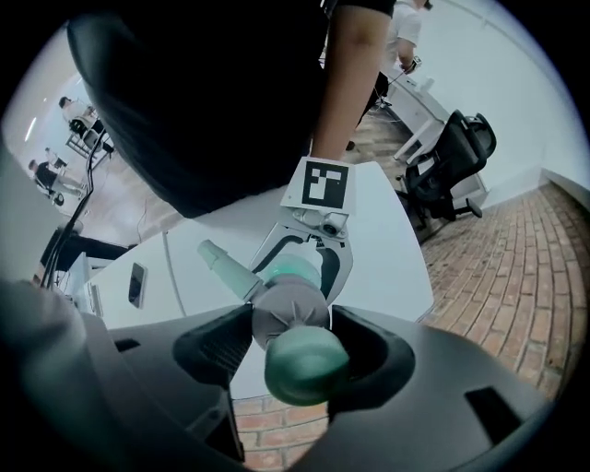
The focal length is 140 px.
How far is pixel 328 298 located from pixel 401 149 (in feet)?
6.637

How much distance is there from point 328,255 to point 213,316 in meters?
0.182

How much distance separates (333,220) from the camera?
6.43 inches

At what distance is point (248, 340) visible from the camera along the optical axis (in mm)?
95

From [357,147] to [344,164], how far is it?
173.4 centimetres

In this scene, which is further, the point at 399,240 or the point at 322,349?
the point at 399,240

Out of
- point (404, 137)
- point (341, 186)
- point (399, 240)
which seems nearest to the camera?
point (341, 186)

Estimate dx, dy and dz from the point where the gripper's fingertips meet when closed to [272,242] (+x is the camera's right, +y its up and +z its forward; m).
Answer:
(-0.020, 0.048, 0.084)

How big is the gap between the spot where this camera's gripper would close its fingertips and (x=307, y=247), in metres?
0.279

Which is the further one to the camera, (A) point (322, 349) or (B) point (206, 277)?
(B) point (206, 277)

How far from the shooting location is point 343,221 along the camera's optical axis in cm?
16.5

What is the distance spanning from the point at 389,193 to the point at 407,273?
287mm

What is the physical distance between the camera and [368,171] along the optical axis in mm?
440

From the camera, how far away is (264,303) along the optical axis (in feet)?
0.302

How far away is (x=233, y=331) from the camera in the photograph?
6.8cm

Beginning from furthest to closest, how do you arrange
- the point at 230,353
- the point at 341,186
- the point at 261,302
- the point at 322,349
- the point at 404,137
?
1. the point at 404,137
2. the point at 341,186
3. the point at 261,302
4. the point at 230,353
5. the point at 322,349

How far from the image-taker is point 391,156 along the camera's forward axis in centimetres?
138.7

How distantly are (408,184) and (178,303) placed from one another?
156.0cm

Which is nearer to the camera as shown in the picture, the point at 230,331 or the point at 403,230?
the point at 230,331

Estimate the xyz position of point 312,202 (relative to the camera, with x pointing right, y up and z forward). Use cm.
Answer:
(2.5, 4.4, 16.1)

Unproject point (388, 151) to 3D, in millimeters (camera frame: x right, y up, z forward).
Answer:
(1241, 1129, 1400)

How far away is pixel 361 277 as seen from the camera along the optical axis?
1.221ft

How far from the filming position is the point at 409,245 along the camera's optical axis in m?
0.398

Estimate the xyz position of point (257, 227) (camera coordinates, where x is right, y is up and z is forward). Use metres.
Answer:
(-0.094, 0.034, 0.374)

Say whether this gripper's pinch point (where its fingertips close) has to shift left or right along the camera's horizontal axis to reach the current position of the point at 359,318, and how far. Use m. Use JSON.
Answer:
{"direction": "right", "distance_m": 0.041}

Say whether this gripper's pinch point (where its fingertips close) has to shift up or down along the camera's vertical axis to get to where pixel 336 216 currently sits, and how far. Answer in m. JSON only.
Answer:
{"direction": "up", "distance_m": 0.082}
